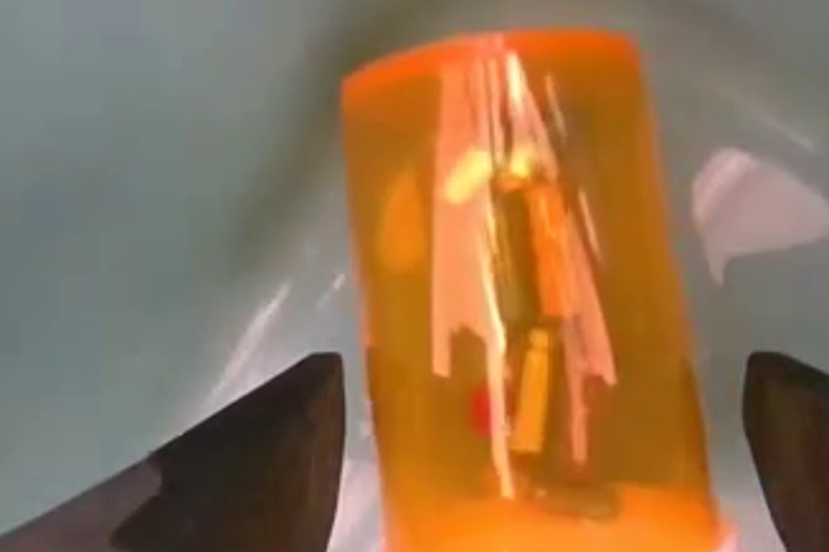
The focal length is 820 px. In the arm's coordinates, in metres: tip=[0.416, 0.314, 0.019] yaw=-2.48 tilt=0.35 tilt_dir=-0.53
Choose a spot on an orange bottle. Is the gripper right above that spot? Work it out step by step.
Orange bottle: pixel (528, 335)
Spot straight below the gripper: (548, 393)
Gap right in the picture ≈ -0.001 m
Gap up in the picture ≈ 0.010 m
Picture right, in the arm's axes = (cos(yaw), sin(yaw)) = (cos(-2.48), sin(-2.48)) = (-0.789, -0.614)
Picture up, in the arm's axes = (-sin(yaw), cos(yaw)) = (0.614, -0.789)
Move = gap right × picture right + gap up × picture up = -0.001 × (-0.789, -0.614) + 0.010 × (0.614, -0.789) = (0.007, -0.007) m
Goal = tip + move = (0.416, 0.314) + (0.007, -0.007) = (0.423, 0.307) m
Distance to move = √(0.007² + (-0.007)²) = 0.010 m
Lined up (within 0.02 m)? 0.010 < 0.02, so yes
